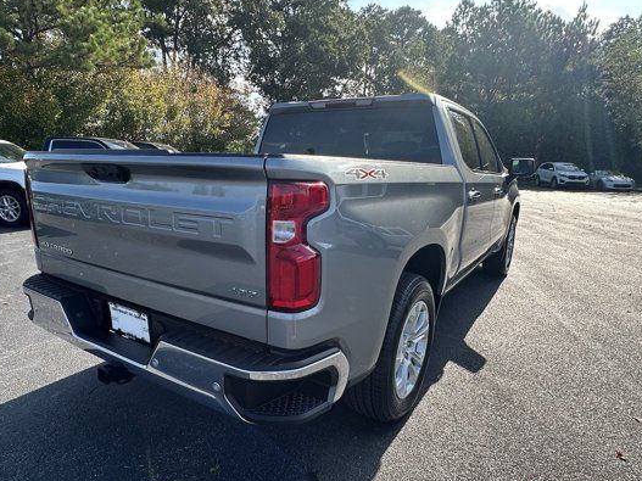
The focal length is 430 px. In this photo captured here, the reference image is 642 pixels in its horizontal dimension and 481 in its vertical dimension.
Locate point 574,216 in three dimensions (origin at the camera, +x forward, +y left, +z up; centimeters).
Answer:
(1299, -736, 69)

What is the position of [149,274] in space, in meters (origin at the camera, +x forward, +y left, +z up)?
(2.07, 0.84, -0.17)

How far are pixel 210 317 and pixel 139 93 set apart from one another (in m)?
18.4

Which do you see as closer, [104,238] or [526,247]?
[104,238]

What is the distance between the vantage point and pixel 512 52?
117 ft

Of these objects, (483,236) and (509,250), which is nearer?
(483,236)

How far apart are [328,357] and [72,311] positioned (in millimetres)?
1500

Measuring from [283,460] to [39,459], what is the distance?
4.23 ft

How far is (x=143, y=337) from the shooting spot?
216 centimetres

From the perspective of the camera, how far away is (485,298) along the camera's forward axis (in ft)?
16.6

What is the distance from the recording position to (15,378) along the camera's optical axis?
9.67ft

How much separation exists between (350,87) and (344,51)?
3210mm

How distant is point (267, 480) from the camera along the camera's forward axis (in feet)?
6.98

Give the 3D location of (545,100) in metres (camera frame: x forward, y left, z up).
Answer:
(34.14, -16.94, 10.57)

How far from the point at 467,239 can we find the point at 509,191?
7.38 ft

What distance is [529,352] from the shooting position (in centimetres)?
368

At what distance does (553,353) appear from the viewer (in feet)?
12.1

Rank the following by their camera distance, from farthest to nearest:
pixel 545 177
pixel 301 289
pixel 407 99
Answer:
1. pixel 545 177
2. pixel 407 99
3. pixel 301 289

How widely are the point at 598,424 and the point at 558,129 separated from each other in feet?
119

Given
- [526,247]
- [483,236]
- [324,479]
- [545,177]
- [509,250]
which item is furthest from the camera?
[545,177]

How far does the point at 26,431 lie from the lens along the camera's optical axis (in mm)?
2404

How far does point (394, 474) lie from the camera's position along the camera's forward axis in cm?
221

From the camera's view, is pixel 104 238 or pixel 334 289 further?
pixel 104 238
